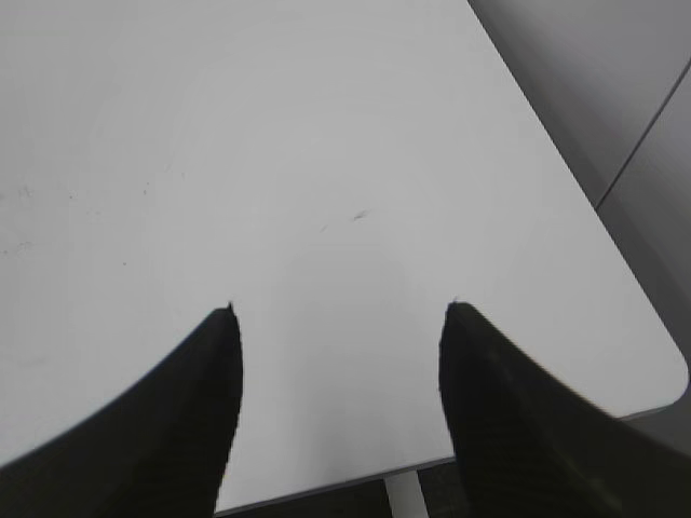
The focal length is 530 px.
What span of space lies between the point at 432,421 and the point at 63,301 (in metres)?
0.248

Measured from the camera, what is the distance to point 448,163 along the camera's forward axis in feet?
1.335

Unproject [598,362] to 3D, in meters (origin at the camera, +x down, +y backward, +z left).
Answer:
(0.073, -0.317, -0.149)

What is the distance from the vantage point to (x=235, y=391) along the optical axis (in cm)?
11.3

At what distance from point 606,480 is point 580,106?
504mm

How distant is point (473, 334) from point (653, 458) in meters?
0.039

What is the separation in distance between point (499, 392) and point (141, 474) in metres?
0.054

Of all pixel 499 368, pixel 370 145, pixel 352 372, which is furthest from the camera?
pixel 370 145

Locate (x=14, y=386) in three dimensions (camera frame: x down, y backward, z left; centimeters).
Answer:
(8.9, -32.1, 20.1)

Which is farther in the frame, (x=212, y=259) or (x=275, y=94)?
(x=275, y=94)

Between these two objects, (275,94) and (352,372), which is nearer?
(352,372)

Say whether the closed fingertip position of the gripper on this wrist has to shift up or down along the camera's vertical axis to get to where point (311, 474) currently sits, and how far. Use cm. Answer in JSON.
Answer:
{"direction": "down", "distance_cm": 10.1}

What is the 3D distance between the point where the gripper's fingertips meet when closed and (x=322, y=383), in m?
0.203

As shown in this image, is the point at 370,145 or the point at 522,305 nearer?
the point at 522,305

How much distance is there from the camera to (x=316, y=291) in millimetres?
348

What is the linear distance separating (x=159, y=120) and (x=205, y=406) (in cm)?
39.4

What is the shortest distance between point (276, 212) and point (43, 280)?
16.3 centimetres

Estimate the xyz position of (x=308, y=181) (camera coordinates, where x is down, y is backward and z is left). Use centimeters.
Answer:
(-4.4, -40.1, 3.0)

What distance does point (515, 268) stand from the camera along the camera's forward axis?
354mm

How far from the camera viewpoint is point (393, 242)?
0.368 metres

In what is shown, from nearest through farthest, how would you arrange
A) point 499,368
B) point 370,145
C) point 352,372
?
point 499,368 < point 352,372 < point 370,145

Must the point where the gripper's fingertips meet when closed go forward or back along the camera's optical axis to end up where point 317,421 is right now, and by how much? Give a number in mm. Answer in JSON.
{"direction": "forward", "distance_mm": 181}

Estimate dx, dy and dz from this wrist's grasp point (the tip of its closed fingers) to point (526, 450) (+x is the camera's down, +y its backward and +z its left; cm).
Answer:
(0.4, 4.7, -2.6)

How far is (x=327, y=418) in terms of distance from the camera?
0.996ft

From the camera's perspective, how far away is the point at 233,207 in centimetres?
38.8

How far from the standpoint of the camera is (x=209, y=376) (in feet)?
0.309

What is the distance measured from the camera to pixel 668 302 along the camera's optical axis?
465 millimetres
